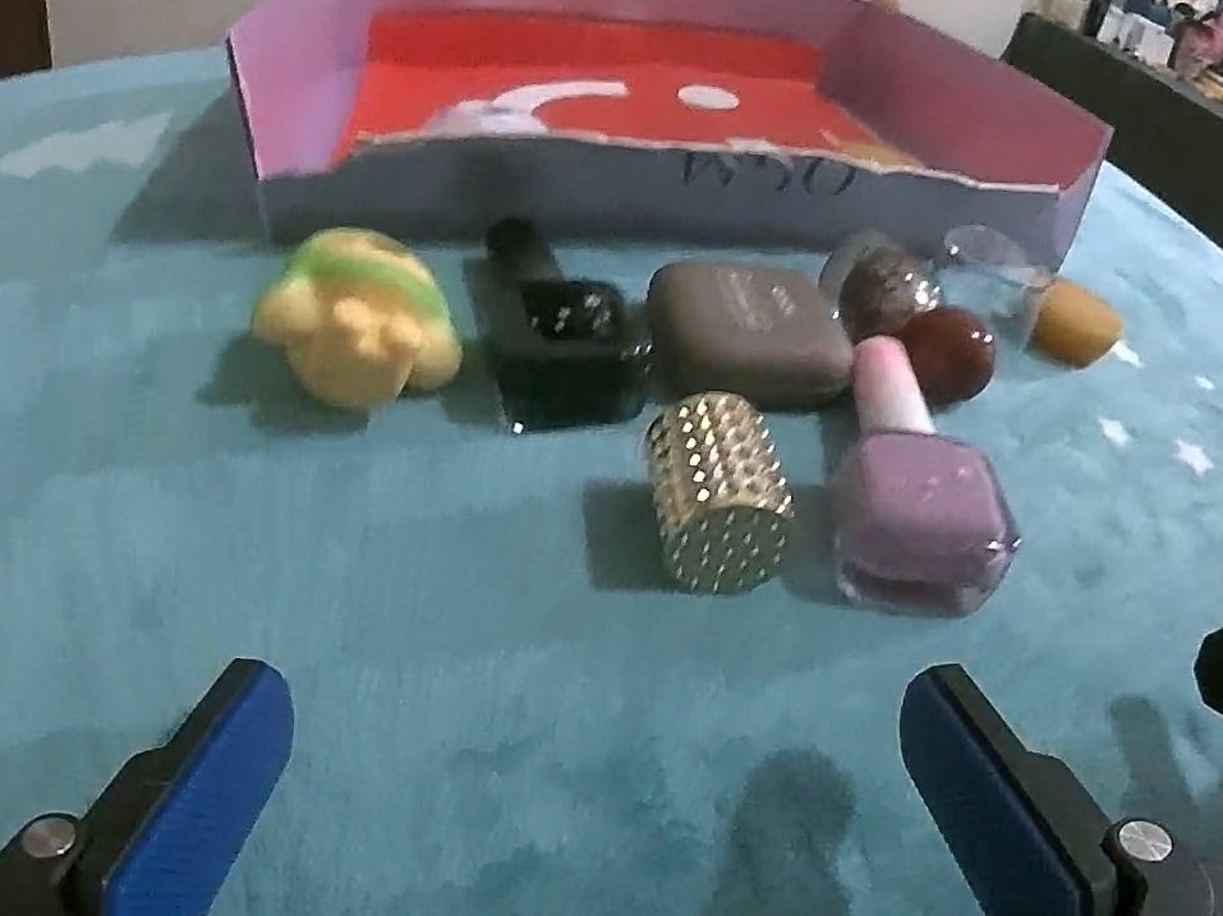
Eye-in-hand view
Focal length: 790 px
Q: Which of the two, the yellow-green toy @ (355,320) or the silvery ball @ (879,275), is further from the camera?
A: The silvery ball.
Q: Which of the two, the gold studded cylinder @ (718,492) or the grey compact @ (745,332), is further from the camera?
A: The grey compact.
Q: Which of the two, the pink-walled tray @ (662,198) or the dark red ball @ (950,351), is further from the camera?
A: The pink-walled tray.
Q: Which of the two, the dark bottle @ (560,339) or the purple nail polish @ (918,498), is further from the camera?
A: The dark bottle.
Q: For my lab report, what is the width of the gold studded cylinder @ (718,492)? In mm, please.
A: 25 millimeters.
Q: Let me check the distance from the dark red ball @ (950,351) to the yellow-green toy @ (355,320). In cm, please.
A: 14.8 centimeters.
